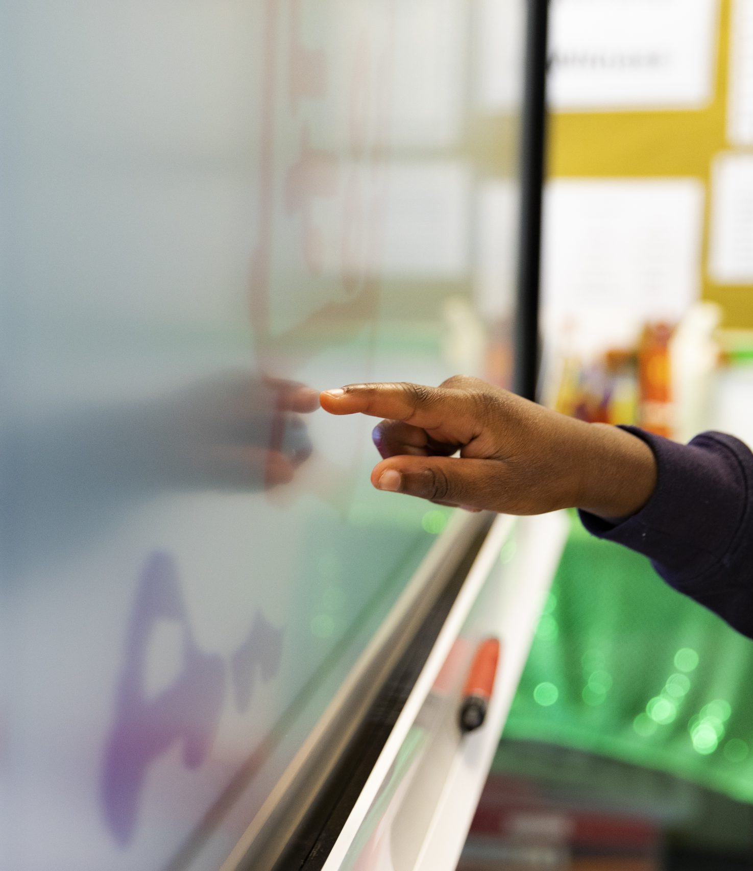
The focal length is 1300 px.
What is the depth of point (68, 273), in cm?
54.8
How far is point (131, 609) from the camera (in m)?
0.589
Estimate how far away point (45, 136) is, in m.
0.537
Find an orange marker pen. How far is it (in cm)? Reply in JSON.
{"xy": [480, 685], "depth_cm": 95.5}
